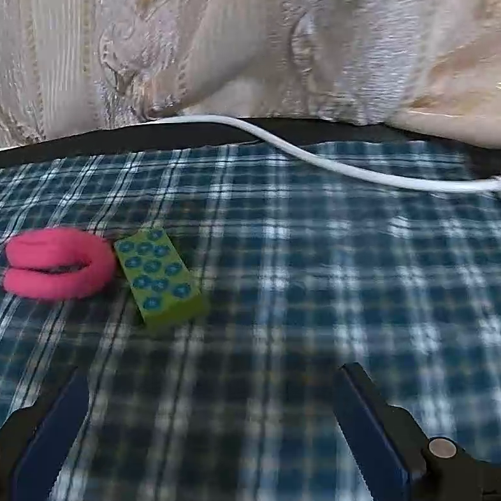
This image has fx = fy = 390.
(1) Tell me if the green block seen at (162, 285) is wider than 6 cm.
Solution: no
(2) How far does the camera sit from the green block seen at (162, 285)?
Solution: 193 mm or so.
